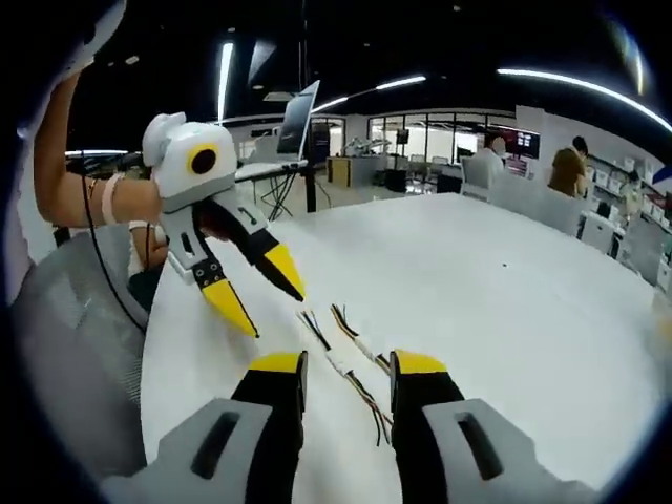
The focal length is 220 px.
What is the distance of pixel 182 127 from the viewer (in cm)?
12.7

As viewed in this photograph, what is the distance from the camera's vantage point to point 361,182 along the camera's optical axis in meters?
4.998

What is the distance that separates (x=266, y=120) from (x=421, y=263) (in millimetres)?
6522

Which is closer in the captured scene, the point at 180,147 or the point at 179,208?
the point at 180,147

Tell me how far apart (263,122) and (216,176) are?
6558 millimetres

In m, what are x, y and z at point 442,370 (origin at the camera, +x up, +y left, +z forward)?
(-0.046, -0.040, 0.074)

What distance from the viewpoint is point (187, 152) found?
0.403 ft

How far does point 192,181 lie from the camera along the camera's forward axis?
14.1 centimetres

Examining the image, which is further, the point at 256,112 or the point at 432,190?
the point at 256,112

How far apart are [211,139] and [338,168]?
5.287 metres

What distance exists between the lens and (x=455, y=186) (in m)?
3.702

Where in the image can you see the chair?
(74, 345)

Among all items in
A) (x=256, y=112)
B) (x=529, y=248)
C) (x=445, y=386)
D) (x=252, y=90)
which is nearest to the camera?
(x=445, y=386)

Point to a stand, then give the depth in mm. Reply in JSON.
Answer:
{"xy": [311, 189], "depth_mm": 788}

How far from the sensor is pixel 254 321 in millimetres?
247

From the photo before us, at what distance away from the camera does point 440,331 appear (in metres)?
0.228

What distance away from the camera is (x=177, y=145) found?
116 mm

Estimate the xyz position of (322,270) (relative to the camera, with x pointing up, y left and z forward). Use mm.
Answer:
(-25, 34, 355)

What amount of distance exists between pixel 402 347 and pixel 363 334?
0.148 feet
